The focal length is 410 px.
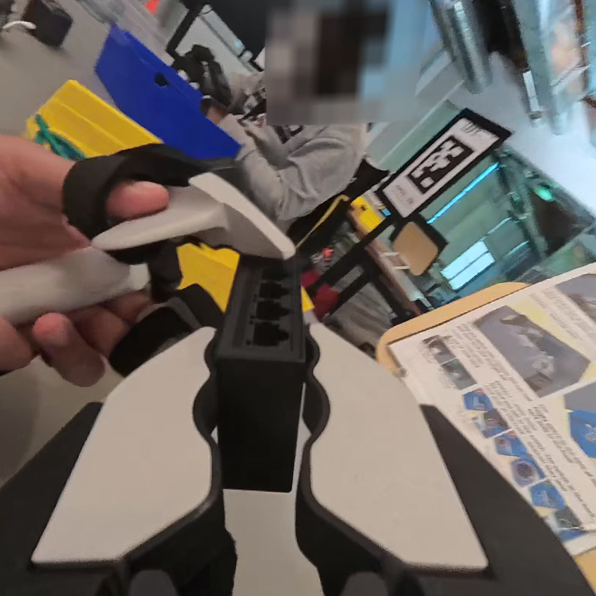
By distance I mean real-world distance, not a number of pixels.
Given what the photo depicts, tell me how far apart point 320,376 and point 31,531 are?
0.07m

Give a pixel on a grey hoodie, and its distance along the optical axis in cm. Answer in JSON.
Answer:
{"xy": [302, 159], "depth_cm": 128.3}

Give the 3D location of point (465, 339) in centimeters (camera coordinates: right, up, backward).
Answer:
(20.9, -6.4, -54.2)

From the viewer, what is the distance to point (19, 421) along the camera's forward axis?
0.779 ft

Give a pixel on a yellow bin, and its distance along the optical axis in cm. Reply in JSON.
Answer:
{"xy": [90, 122], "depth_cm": 46.1}

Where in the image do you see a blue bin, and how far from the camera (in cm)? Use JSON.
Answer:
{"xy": [154, 90], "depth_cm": 85.2}

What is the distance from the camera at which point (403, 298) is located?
2611 mm

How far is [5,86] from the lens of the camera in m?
0.56

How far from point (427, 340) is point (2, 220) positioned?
1.590 ft

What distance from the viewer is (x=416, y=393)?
49.7cm

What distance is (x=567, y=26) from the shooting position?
172.93 inches

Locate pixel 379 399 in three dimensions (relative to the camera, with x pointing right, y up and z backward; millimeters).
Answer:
(18, -25, -94)

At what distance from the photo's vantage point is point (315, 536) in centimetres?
6.6

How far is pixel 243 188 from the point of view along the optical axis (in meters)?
1.26

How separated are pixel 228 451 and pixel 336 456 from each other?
1.97 inches

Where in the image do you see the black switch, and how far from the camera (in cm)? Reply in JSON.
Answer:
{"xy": [259, 424], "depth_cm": 11.2}

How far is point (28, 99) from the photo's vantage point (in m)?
0.59
